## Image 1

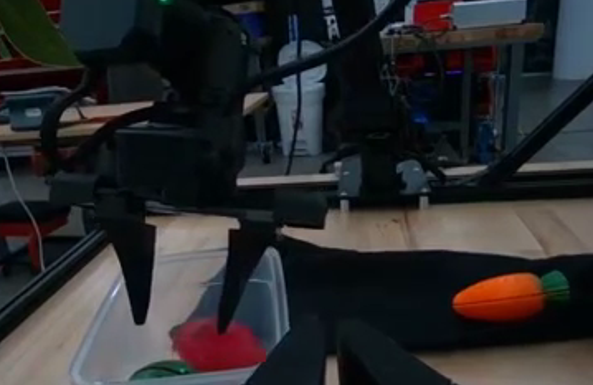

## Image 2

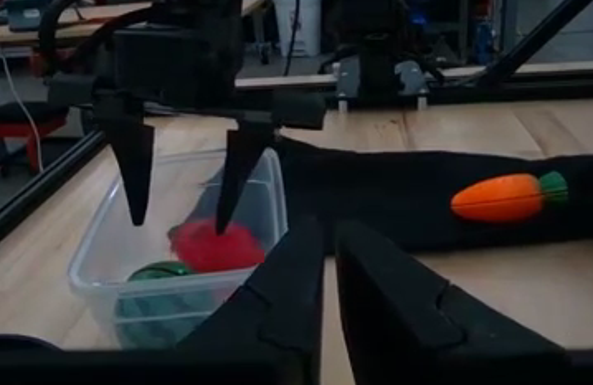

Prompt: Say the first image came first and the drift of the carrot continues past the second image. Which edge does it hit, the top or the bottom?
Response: The top.

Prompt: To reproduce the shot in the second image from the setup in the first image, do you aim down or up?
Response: Down.

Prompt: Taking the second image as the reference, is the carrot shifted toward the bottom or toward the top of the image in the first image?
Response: Toward the bottom.

